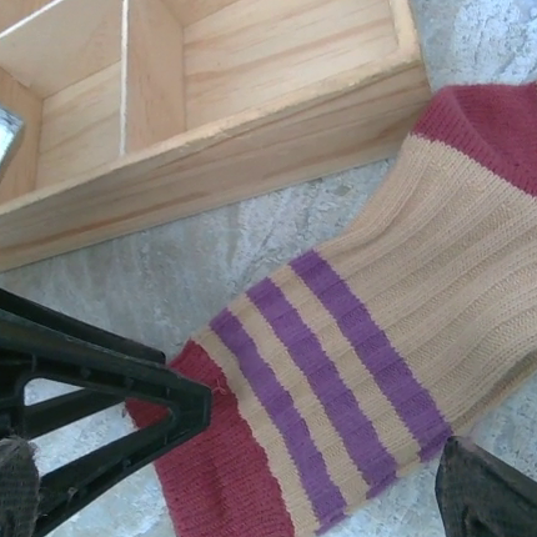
| gripper tip distance to the cuff at (234, 486) | 9.6 cm |
